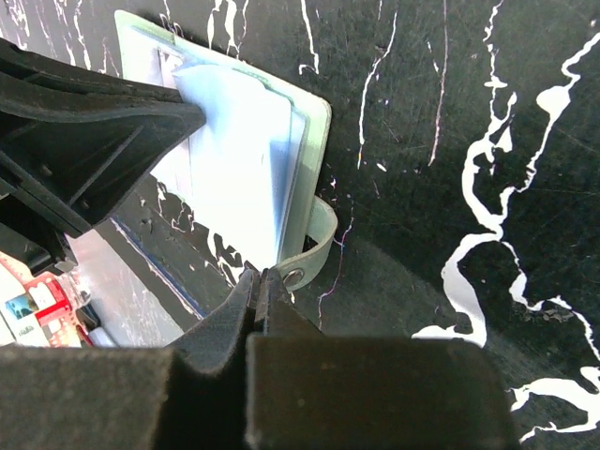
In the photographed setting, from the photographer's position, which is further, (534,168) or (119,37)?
(119,37)

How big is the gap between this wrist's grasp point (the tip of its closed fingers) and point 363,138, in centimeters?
6.3

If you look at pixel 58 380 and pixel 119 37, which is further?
pixel 119 37

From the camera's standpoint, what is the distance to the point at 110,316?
63.1 centimetres

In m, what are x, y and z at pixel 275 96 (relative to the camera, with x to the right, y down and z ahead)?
(-0.010, -0.053, 0.167)

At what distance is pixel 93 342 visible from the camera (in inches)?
27.76

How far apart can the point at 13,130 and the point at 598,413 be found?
21.2cm

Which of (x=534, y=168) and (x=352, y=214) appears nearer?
(x=534, y=168)

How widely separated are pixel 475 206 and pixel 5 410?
0.423ft

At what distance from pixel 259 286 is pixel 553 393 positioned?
0.103m

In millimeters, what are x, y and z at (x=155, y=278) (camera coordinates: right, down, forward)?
(-138, 51, 379)

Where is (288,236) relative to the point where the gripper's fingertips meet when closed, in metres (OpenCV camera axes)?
(0.009, -0.014, 0.047)

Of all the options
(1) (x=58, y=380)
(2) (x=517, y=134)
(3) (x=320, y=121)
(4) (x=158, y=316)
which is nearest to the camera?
(1) (x=58, y=380)

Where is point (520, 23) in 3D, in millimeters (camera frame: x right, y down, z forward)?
(55, -50, 103)

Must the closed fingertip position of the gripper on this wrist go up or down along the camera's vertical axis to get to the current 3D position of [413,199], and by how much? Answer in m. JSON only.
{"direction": "up", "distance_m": 0.028}

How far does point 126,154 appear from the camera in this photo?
0.619 ft

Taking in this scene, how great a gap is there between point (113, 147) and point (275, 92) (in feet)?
0.250

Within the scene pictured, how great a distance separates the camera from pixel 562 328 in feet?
0.411

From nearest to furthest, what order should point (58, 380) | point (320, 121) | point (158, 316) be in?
point (58, 380), point (320, 121), point (158, 316)

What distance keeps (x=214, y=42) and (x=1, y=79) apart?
9.2cm

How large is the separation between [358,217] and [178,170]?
130 millimetres

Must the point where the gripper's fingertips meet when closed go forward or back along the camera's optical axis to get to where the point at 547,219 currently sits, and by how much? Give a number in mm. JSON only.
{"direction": "back", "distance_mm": 32}

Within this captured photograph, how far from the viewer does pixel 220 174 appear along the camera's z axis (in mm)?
214

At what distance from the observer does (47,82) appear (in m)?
0.152

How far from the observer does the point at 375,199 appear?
157 millimetres

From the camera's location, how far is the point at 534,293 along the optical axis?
127 millimetres

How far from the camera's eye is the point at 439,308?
15.6cm
